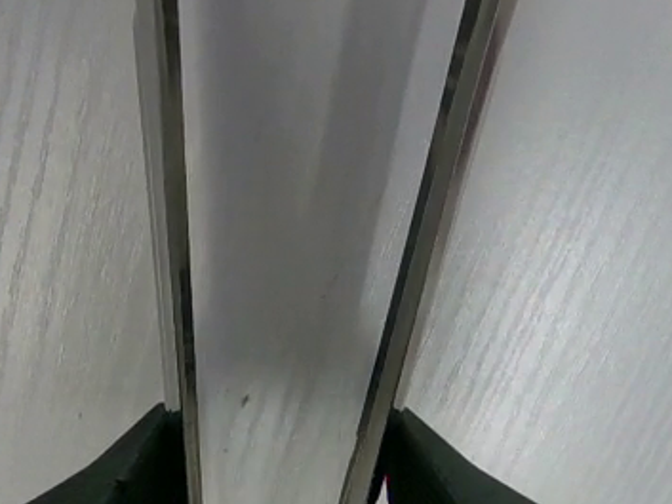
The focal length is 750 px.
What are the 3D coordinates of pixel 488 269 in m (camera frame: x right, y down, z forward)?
(0.029, 0.004, 0.147)

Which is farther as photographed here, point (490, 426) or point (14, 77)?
point (490, 426)

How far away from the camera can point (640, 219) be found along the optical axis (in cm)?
14.6

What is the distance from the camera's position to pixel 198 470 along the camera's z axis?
15.5 centimetres

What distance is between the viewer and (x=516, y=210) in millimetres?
143

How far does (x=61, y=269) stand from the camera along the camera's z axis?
14.0 centimetres

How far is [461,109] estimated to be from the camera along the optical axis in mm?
136

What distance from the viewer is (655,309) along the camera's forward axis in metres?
0.15

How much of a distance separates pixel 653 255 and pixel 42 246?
0.12 meters

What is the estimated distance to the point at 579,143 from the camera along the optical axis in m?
0.14

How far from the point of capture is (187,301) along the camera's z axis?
0.471 ft

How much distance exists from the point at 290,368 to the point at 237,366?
11mm

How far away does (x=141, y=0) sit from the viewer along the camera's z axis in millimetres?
126

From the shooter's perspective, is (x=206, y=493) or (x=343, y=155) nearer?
(x=343, y=155)

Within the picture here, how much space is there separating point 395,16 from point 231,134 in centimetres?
3.4

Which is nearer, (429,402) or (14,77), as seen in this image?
(14,77)

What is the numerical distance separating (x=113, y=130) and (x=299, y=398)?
0.06 meters

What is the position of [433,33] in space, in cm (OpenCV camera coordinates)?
(1.6, -3.7, 13.2)

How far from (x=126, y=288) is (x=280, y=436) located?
0.04 meters

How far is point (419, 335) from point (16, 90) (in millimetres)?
87

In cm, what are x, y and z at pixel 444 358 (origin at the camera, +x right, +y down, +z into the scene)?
(2.2, 2.2, 15.2)
